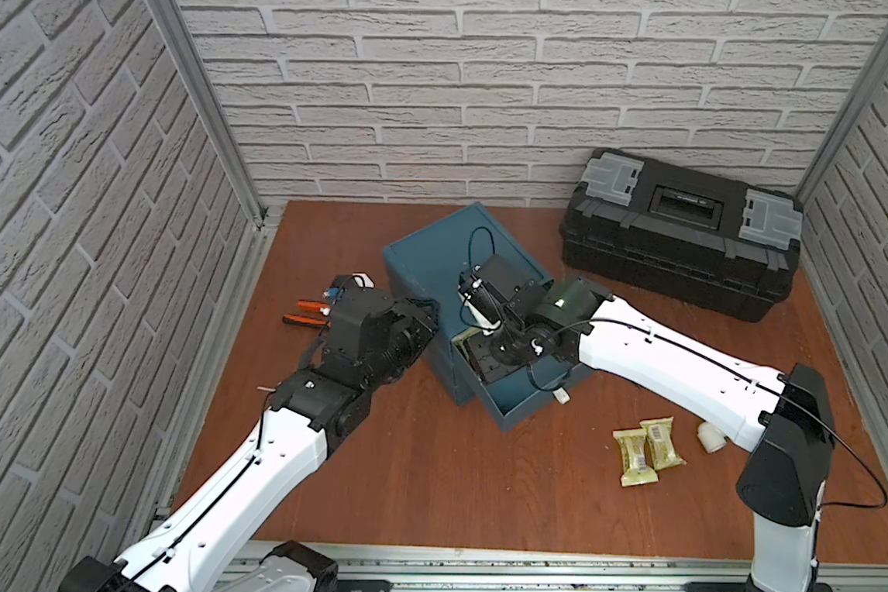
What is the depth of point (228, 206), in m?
1.164
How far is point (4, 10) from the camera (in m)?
0.615
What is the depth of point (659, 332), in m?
0.538
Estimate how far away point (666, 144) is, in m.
1.141
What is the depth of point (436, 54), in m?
0.987
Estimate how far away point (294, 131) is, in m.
1.116
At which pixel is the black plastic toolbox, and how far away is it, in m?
(690, 234), 0.970 m
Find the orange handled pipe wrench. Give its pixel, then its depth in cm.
(320, 310), 58.9 cm
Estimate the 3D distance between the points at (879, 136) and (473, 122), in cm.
73.5
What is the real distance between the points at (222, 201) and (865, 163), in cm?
124.3
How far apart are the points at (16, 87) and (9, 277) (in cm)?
21.4
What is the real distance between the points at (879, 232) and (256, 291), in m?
1.164
